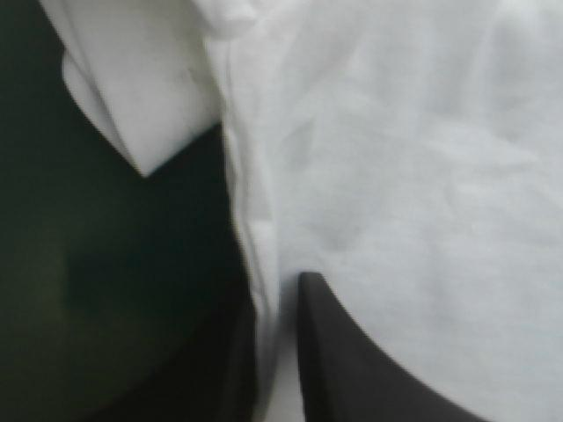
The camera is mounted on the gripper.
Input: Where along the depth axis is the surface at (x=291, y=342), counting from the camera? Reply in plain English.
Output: It's roughly 123 mm from the lens.
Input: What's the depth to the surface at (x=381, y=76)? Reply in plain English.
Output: Close to 128 mm.
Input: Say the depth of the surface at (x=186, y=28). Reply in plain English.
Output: 119 mm, roughly.
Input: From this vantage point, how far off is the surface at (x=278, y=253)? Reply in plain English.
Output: 125 mm, roughly.
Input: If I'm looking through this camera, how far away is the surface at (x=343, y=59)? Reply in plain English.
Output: It's roughly 127 mm from the lens.
